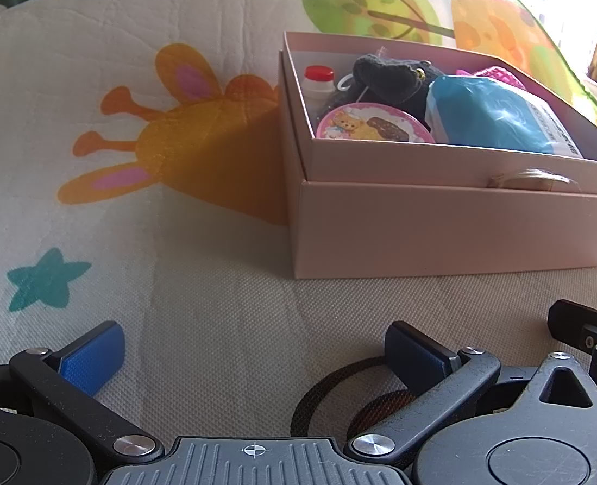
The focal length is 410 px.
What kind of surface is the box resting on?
It is resting on a pale, textured mat printed with colourful cartoon pictures.
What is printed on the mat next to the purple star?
The star is teal green, not purple; a giraffe-like orange animal is near it.
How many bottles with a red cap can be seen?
There is one bottle with a red cap.
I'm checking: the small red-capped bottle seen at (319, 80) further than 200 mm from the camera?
Yes
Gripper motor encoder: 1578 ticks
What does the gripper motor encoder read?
The gripper motor encoder reads 1578 ticks.
